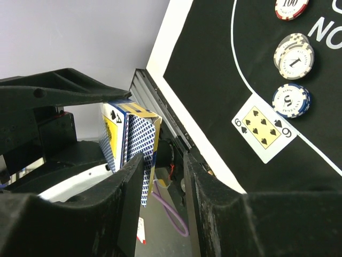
The forward offset of the spade card at (263, 132) from the gripper's fingertips along the approach axis is 10.9 cm.
Measured against the claw, the spade card at (263, 132) lies right.
